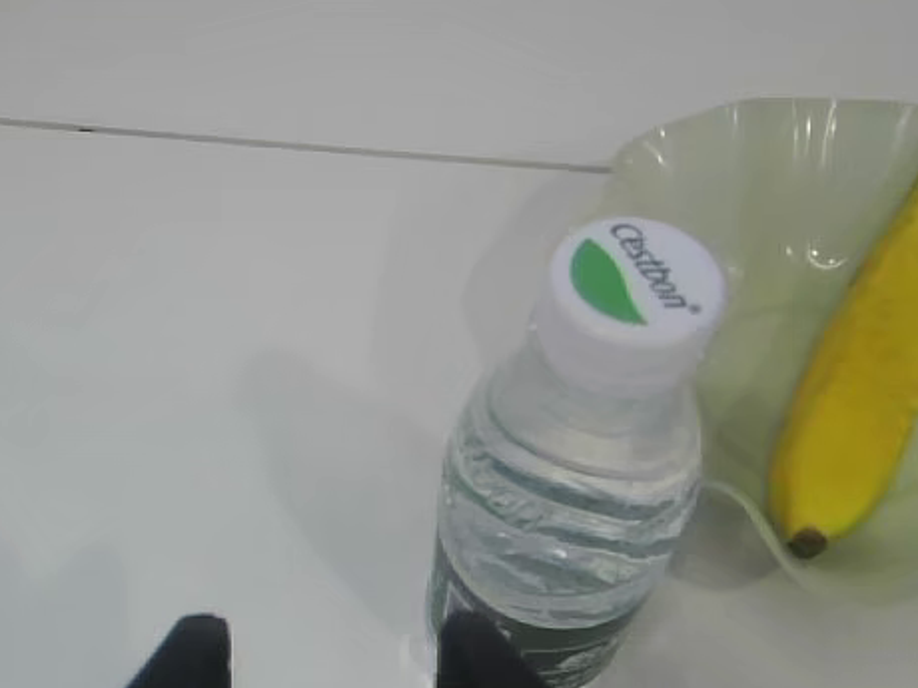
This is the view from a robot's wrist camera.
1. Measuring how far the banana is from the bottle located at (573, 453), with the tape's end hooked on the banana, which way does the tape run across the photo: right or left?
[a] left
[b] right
[a] left
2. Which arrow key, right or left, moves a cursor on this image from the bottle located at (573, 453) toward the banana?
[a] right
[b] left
[a] right
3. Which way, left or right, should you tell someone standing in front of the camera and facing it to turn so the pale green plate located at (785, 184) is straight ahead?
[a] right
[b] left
[b] left
